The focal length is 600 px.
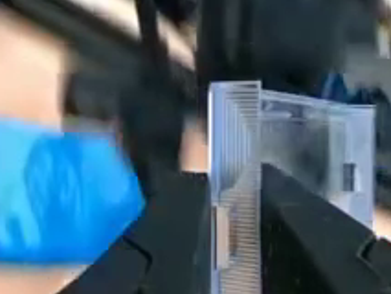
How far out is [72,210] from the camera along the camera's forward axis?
19.97 inches

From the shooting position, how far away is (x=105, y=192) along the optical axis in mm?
546

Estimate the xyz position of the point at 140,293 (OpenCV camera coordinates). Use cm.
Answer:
(-0.6, 1.5, 6.2)

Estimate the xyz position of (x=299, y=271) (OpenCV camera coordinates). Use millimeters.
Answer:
(13, 15, 76)

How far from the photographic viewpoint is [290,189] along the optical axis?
0.305 ft

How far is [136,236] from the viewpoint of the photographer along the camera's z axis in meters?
0.076

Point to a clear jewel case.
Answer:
(292, 148)

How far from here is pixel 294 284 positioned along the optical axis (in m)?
0.079

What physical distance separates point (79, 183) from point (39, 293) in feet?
0.366

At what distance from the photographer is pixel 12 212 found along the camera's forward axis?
46.7 centimetres

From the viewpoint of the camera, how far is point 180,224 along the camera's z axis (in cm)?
8.0

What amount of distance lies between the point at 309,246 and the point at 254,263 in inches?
0.90

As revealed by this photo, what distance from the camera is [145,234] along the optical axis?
0.076 metres

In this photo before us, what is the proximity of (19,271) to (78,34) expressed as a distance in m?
0.316
